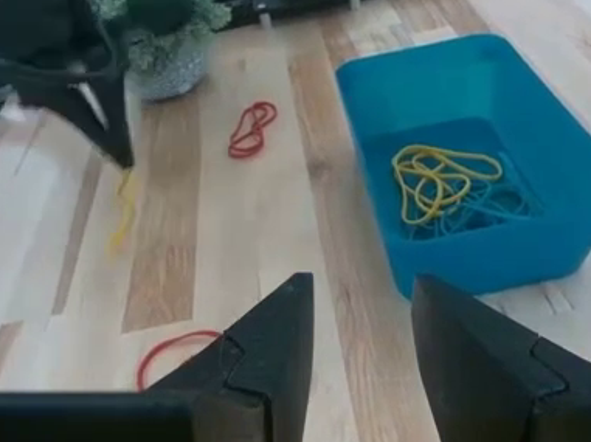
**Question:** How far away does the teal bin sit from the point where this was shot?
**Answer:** approx. 39.8 cm

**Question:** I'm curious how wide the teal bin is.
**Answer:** approx. 14.3 cm

